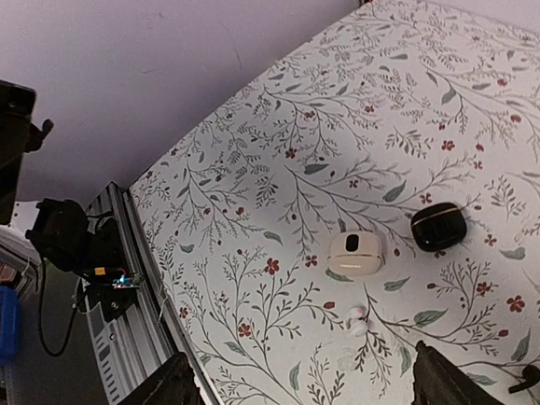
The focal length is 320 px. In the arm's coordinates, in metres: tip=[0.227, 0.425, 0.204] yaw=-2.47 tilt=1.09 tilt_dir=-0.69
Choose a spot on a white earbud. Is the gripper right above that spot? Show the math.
White earbud: at (355, 324)
Where the gripper would land: (385, 384)
Offset right in the picture ≈ -0.022 m
Offset up in the picture ≈ 0.058 m
Picture right, in the arm's axes = (cos(yaw), sin(yaw)) = (cos(-2.47), sin(-2.47)) = (-0.783, -0.622)
Picture up, in the arm's axes = (-sin(yaw), cos(yaw)) = (0.622, -0.783)
Move = offset right * picture right + offset up * picture up = -0.022 * (-0.783, -0.622) + 0.058 * (0.622, -0.783) = (0.053, -0.032) m
New position = tip + move = (0.227, 0.425) + (0.053, -0.032) = (0.280, 0.393) m
Distance to move = sqrt(0.053^2 + (-0.032)^2) = 0.062 m
Lined up (within 0.02 m)? 0.062 >= 0.02, so no
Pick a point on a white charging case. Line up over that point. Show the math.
White charging case: at (355, 250)
Where the gripper would land: (385, 384)
Offset right in the picture ≈ -0.011 m
Offset up in the picture ≈ 0.124 m
Picture right, in the arm's axes = (cos(yaw), sin(yaw)) = (cos(-2.47), sin(-2.47)) = (-0.783, -0.622)
Picture up, in the arm's axes = (-sin(yaw), cos(yaw)) = (0.622, -0.783)
Move = offset right * picture right + offset up * picture up = -0.011 * (-0.783, -0.622) + 0.124 * (0.622, -0.783) = (0.086, -0.090) m
New position = tip + move = (0.227, 0.425) + (0.086, -0.090) = (0.313, 0.335) m
Distance to move = sqrt(0.086^2 + (-0.090)^2) = 0.124 m
Lined up already (within 0.02 m)? 0.124 >= 0.02, so no
